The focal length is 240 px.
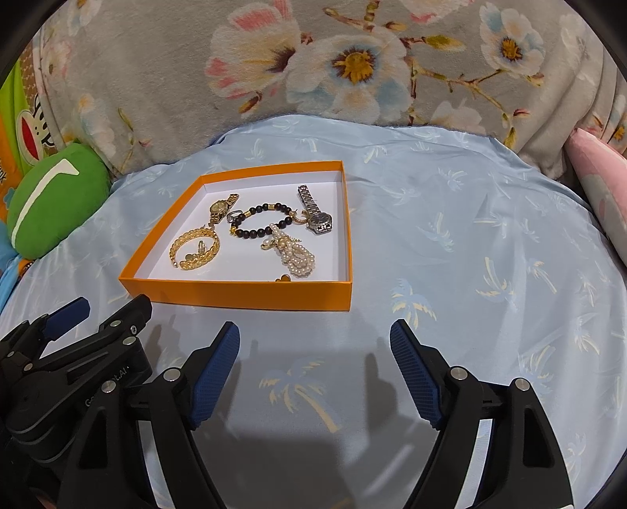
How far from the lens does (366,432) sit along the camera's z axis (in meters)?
0.105

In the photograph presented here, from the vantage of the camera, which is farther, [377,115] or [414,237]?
[377,115]

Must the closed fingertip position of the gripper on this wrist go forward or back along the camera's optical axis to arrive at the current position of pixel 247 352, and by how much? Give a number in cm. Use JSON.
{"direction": "forward", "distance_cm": 1.9}

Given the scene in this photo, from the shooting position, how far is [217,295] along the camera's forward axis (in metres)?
0.166

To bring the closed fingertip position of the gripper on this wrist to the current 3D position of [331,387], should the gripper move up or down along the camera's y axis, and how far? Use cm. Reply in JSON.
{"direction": "down", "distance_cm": 3.6}

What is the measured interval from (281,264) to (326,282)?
71mm

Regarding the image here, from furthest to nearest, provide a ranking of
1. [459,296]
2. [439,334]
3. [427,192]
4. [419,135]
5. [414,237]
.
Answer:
[419,135] > [427,192] > [414,237] > [459,296] > [439,334]

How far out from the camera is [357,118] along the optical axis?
382 millimetres

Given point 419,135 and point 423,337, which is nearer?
point 423,337

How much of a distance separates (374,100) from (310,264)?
1.125 feet

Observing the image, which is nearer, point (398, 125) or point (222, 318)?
point (222, 318)

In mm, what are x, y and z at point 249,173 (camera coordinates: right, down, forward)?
(-89, -123, 308)

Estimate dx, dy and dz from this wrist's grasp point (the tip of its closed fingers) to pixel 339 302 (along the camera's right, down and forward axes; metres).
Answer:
(0.015, -0.010, 0.033)

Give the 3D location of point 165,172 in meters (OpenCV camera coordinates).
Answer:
(-0.300, -0.183, 0.394)

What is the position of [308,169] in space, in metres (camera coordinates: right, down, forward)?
(-0.009, -0.122, 0.299)

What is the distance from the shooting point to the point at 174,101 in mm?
333

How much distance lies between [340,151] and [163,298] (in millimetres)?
289

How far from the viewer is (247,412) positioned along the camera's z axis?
11.8 cm

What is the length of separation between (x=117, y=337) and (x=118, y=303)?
150 millimetres

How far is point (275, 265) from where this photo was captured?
0.210m

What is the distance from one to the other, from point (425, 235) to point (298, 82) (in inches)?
13.03

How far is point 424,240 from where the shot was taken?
21.8 cm

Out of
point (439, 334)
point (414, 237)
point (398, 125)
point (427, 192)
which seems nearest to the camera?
point (439, 334)

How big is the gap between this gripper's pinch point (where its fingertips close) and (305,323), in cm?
3.5

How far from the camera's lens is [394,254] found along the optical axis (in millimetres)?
208

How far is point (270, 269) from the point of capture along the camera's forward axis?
0.207m

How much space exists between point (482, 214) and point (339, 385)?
24.1 centimetres
